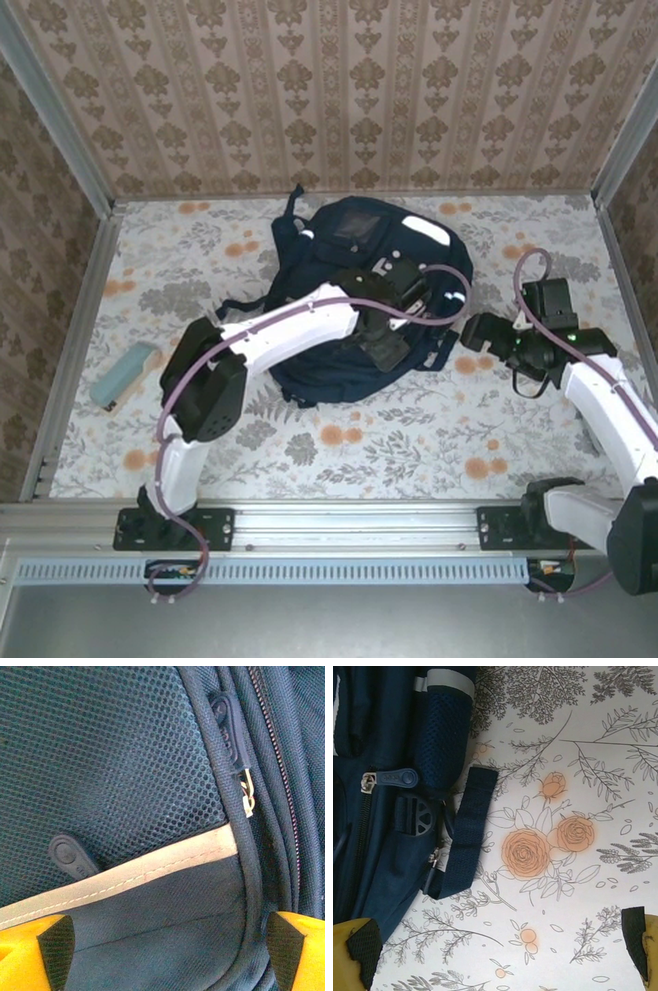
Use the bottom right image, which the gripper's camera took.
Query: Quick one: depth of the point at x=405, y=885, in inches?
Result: approximately 7.9in
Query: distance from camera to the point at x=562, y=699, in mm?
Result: approximately 193mm
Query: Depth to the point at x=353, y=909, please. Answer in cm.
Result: approximately 20.3cm
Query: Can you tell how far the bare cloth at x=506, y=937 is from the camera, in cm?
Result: approximately 21.5cm
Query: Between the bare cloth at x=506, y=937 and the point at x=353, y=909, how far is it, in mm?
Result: approximately 121mm
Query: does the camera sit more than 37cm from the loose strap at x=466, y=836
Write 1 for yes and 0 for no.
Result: 0
